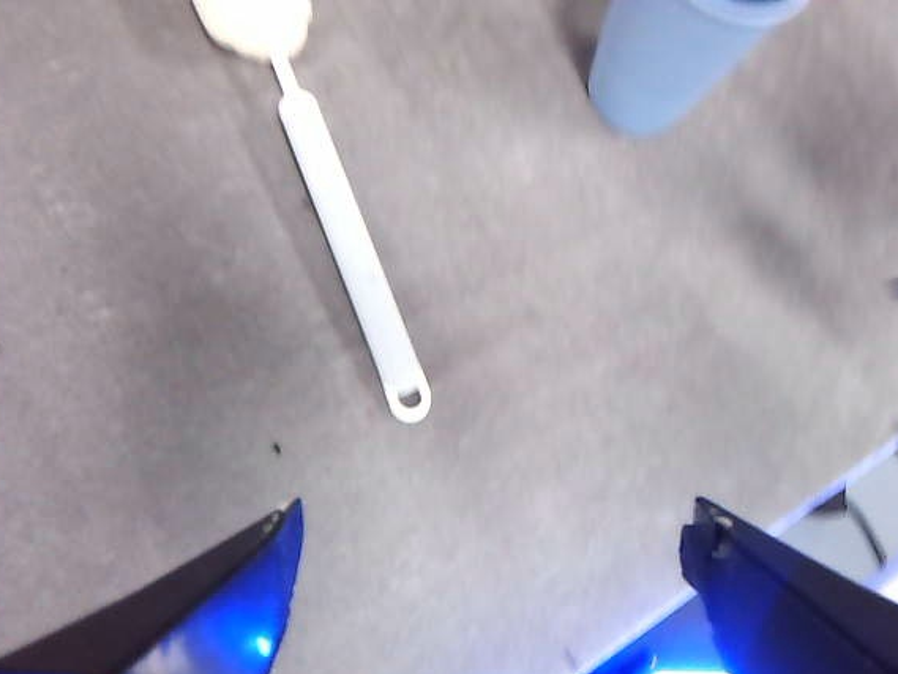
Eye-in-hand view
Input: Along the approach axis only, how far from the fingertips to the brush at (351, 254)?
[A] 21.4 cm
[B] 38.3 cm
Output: A
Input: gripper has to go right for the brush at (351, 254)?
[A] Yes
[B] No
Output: B
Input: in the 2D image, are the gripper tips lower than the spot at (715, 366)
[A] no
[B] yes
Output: B
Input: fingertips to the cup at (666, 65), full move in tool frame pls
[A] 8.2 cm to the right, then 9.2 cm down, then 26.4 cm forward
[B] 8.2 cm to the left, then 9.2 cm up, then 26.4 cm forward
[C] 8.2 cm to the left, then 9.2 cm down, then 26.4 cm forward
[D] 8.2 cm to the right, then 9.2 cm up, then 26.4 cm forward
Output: D
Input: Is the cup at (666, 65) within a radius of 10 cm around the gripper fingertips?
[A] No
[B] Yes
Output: A
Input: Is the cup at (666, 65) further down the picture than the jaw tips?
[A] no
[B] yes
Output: A
